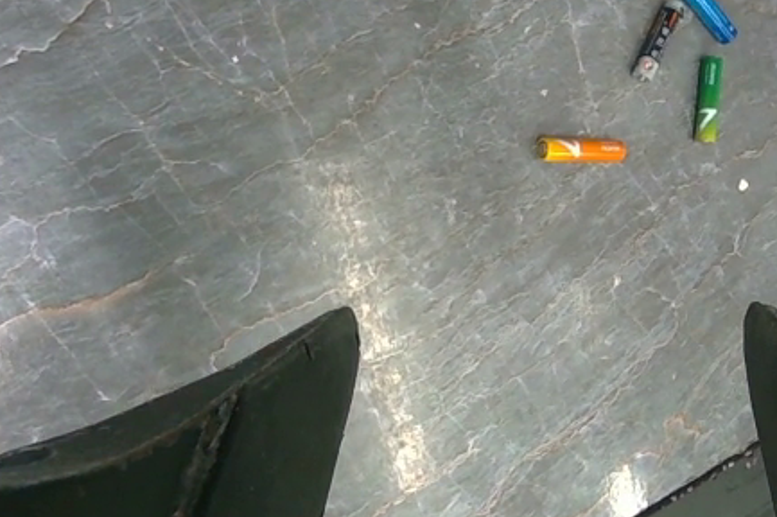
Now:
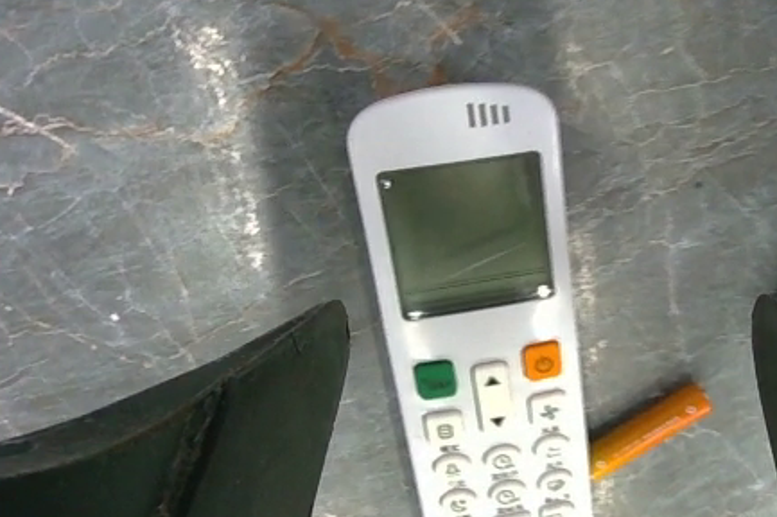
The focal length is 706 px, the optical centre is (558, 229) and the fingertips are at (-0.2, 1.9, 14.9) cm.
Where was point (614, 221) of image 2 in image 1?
[539, 5]
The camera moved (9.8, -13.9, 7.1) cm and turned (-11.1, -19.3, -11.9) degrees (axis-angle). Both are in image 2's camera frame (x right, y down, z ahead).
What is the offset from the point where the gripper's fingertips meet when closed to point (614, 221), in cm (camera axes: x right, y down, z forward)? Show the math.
Match in image 1: (539, 5)
Lens distortion: small
With the camera's turn undone = (539, 5) rotated by (11.1, 19.3, 11.9) degrees = (864, -150)
Shift in y = -150 − 221 = -371 px
Pixels from centre = -150 − 229 = -379 px
Depth = (focal length × move down − pixels from centre × move ahead) ÷ shift = (706 × (-13.9) − (-379) × 7.1) ÷ (-371) = (-9813.4 − (-2690.9)) ÷ (-371) = -7122.5 ÷ (-371) = 19.2 cm
Right of the camera = (x − centre x) × depth ÷ focal length = (614 − 558) × 19.2 ÷ 706 = 1.5 cm
Down from the camera = (y − centre y) × depth ÷ focal length = (221 − 229) × 19.2 ÷ 706 = -0.2 cm
From the fingertips = (right, down, depth) − fingertips = (1.5, -0.2, 19.2) − (-0.2, 1.9, 14.9) = (1.7, -2.1, 4.3) cm
If I closed now, would that point be between the fingertips? no
